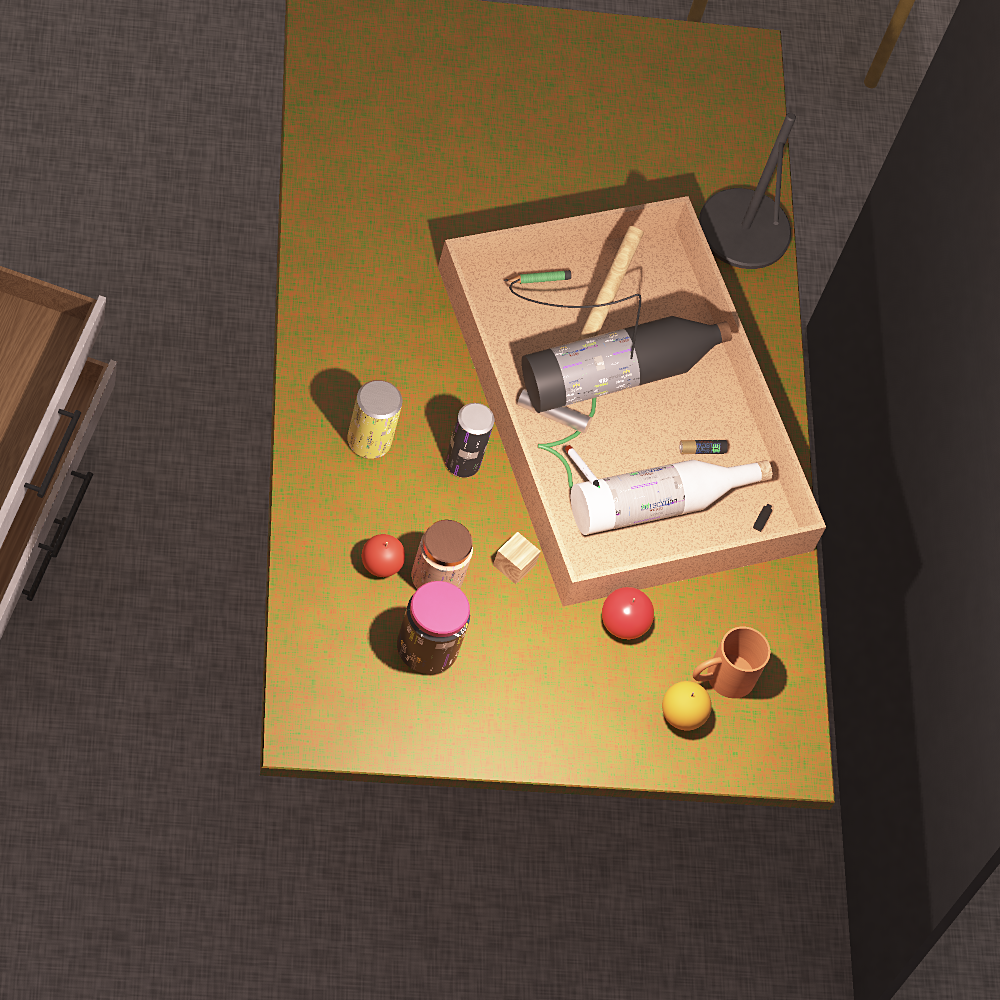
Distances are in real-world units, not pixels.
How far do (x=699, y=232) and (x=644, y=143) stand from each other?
23.8cm

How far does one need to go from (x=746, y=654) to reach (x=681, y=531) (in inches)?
8.75

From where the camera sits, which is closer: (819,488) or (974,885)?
(974,885)

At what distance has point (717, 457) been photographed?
4488 millimetres

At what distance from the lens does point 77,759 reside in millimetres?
5039

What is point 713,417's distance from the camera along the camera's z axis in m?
4.522

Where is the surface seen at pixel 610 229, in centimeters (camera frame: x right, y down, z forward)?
(17.1, -41.9, 462.6)

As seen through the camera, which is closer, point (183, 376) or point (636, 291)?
point (636, 291)

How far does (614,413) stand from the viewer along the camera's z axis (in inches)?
177.02

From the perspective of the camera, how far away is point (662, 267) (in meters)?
4.643

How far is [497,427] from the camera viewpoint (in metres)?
4.449

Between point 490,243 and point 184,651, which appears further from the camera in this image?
point 184,651

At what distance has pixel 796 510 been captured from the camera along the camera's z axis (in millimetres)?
4447

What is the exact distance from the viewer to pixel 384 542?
426.0cm

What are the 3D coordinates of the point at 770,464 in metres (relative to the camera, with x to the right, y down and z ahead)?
(0.407, -0.053, 4.498)

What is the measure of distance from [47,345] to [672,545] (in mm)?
1211

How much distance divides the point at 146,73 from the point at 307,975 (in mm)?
1850
